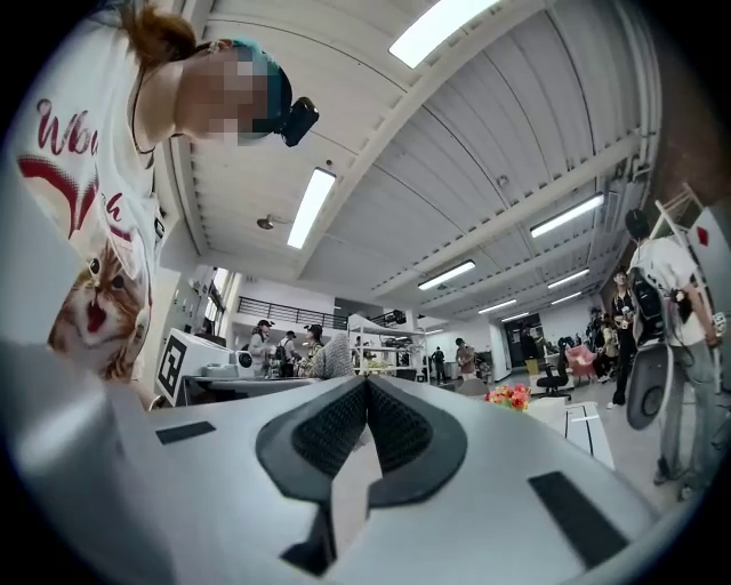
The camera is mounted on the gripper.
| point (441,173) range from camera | 5.4 feet |
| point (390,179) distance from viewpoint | 5.7 feet |
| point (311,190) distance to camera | 4.8 feet |
